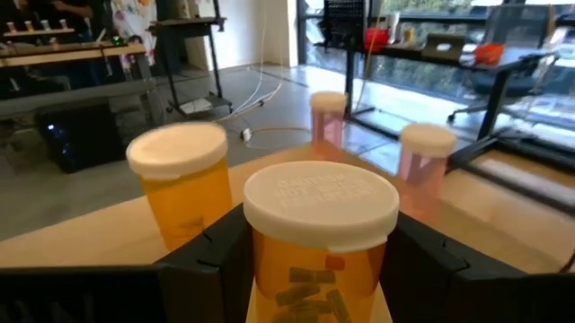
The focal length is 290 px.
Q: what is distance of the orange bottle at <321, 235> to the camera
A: Maybe 7 cm.
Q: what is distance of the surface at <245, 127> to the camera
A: Maybe 217 cm.
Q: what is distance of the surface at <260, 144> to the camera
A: Maybe 193 cm.
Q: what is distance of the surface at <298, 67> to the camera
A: Maybe 376 cm.
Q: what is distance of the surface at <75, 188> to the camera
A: Maybe 167 cm.
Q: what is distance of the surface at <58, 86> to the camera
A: Maybe 182 cm.
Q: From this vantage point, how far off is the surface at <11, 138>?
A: It's 222 cm away.
